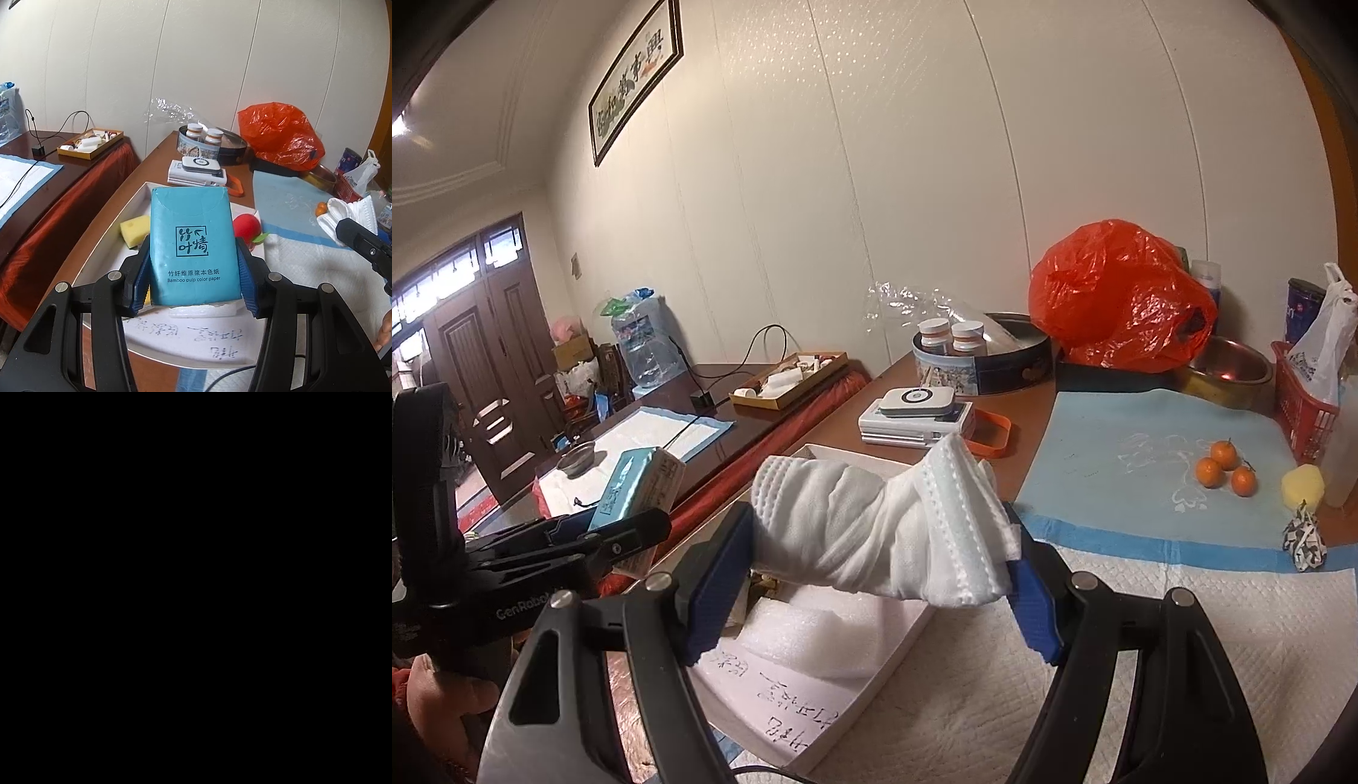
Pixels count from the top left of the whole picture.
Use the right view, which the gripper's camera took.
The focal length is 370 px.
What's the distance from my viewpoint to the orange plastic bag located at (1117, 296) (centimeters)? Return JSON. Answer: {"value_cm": 42.6}
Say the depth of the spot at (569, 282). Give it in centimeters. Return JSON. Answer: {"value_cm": 238.2}
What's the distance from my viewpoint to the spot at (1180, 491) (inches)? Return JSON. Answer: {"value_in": 11.6}
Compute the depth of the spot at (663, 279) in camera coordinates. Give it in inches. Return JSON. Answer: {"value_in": 56.4}
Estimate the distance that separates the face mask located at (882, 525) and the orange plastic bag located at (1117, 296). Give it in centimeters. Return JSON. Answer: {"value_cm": 50.6}
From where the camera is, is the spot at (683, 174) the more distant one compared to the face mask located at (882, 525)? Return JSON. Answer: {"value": true}
